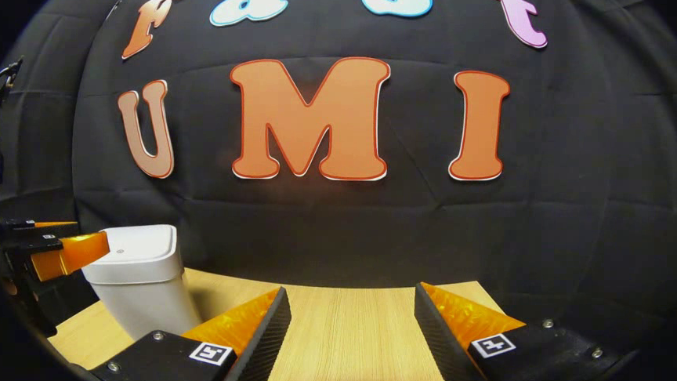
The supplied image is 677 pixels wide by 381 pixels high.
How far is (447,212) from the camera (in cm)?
64.4

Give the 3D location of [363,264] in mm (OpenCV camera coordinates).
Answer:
(70, 242, 697)

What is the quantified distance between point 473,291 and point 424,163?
508mm

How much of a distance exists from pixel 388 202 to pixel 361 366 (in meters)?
0.459

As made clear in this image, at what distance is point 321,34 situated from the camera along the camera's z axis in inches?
20.20

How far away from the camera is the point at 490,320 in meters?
0.091

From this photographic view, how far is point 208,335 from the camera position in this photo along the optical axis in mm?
87

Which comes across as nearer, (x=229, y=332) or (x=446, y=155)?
(x=229, y=332)

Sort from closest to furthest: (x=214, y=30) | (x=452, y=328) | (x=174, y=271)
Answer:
(x=452, y=328)
(x=174, y=271)
(x=214, y=30)

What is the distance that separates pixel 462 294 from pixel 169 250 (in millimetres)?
796

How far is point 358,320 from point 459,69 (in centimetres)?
78.9

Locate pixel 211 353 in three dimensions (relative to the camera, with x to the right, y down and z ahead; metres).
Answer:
(-0.048, 0.071, 0.067)

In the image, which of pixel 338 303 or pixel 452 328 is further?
pixel 338 303

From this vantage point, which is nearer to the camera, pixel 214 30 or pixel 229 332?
pixel 229 332

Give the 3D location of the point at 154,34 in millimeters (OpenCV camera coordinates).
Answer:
(-604, -563, 497)

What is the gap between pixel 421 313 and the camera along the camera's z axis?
12.8 cm

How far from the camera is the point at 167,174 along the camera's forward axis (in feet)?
2.037

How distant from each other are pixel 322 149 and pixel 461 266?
580 mm

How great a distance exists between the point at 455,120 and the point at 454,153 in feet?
0.316

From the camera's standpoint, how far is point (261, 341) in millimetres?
92

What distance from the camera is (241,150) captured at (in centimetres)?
59.7

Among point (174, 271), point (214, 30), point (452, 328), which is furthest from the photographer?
point (214, 30)

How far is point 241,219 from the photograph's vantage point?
2.183 ft
